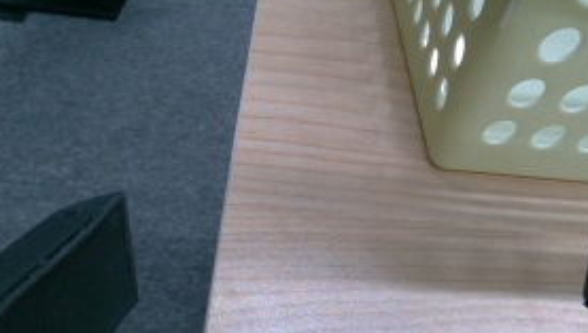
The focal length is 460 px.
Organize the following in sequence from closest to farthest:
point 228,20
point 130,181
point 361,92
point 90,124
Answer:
point 361,92 → point 130,181 → point 90,124 → point 228,20

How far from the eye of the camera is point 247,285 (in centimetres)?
11.9

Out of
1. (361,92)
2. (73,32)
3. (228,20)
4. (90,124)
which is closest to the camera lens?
(361,92)

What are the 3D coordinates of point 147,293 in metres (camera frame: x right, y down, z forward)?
(-0.244, 0.214, 0.776)

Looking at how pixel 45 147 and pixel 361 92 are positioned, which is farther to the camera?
pixel 45 147

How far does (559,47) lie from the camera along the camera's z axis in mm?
106

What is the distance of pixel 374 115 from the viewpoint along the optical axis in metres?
0.16

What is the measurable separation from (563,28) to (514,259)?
0.213 ft

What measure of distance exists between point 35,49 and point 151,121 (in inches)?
14.78

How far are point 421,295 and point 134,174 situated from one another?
34.42 inches

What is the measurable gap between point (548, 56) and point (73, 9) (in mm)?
1329

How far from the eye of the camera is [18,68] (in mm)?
1082

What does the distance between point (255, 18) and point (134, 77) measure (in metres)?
0.98

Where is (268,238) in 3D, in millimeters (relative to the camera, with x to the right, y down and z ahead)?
(-7, 20, 128)

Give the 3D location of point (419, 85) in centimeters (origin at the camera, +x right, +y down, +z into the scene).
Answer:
(4.4, -2.8, 16.2)

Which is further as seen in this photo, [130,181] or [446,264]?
[130,181]

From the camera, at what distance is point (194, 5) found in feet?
4.29

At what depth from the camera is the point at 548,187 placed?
0.15m

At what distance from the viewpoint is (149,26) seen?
4.016ft

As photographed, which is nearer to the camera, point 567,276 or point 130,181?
point 567,276

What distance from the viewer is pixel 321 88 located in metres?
0.17

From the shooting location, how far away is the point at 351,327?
113mm

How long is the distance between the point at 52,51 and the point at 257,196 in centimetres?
117.8
